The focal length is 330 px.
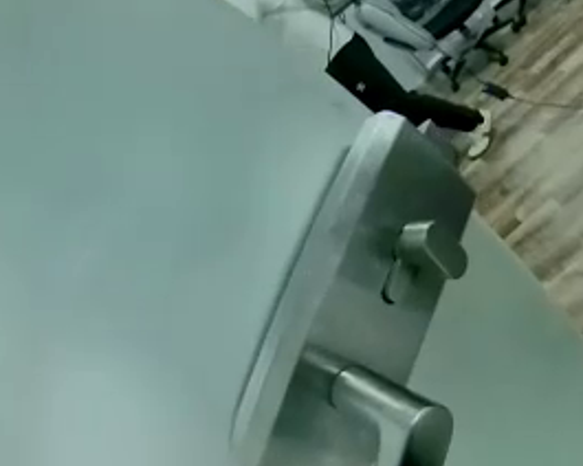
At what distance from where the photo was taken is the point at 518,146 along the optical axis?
1462mm

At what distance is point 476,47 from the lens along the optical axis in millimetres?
2130

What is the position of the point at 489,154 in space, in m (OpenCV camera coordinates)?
(1.023, -0.474, 1.618)

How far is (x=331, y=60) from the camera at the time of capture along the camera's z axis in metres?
1.591

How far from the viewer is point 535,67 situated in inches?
65.17

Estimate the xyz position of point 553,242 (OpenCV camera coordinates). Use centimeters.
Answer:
(97.2, -1.5, 102.2)

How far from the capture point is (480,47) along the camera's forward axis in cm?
208.8

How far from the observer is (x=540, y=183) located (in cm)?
122.1

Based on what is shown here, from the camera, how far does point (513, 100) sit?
5.513 feet

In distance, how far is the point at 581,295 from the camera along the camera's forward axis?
0.819 metres

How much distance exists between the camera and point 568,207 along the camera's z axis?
1.036 m
